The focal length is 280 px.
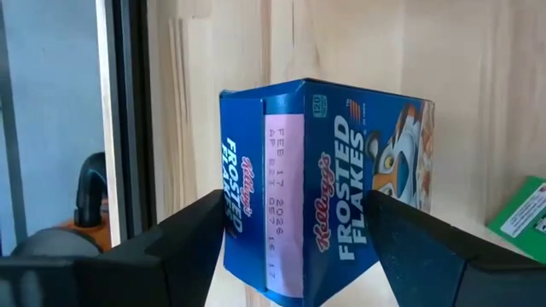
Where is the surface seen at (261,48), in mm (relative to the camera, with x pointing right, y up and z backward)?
(-9, 75, -193)

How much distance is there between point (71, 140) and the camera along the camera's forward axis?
1239 mm

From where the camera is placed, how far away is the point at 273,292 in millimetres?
84

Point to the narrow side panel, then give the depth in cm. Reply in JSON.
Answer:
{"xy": [235, 200], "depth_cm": 9.3}

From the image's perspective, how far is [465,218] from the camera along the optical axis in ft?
0.588

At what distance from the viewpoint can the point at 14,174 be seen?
133.0 cm

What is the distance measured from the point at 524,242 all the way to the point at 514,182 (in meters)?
0.043

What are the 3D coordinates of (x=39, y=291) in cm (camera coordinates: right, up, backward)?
(-3.1, -1.8, -3.5)

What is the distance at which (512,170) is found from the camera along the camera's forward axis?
0.171 m

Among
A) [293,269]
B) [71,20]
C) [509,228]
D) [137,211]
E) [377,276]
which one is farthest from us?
[71,20]

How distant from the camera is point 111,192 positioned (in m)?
0.220

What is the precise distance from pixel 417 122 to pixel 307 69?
0.083 meters

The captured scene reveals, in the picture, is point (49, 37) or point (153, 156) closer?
point (153, 156)

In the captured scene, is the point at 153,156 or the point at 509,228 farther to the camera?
the point at 153,156

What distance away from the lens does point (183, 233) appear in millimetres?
69

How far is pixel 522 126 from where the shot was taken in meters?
0.168

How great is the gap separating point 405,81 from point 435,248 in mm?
138

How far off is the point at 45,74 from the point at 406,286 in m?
1.624
